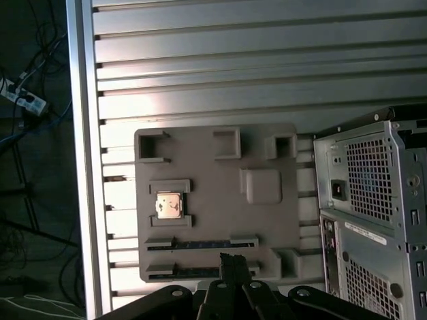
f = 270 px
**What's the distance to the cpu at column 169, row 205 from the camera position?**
0.350 meters

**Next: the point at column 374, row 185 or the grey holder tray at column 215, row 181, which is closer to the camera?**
the point at column 374, row 185

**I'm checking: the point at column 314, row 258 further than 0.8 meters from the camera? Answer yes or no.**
no

